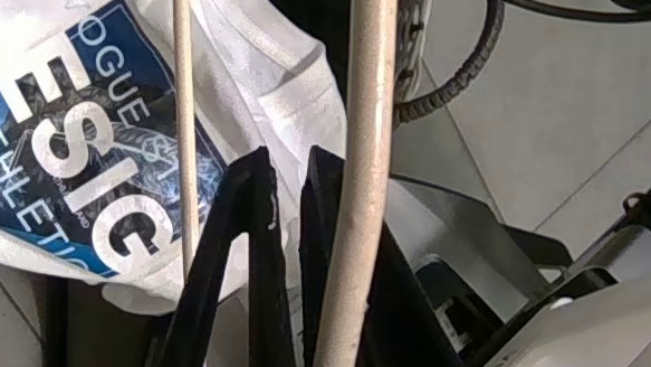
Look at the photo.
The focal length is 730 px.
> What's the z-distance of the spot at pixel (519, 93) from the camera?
43.5 in
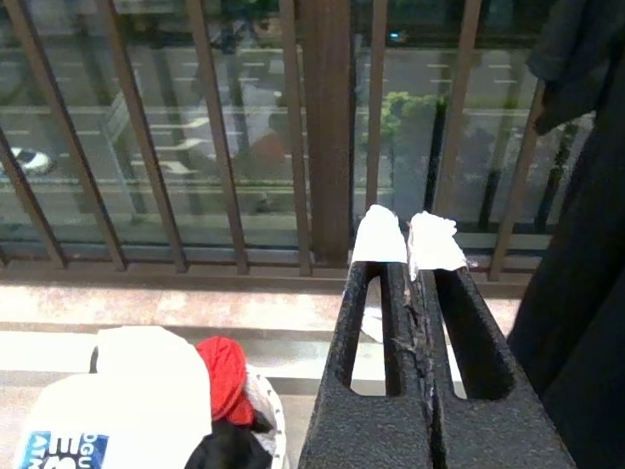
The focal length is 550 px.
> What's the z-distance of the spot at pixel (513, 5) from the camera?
29.3 in
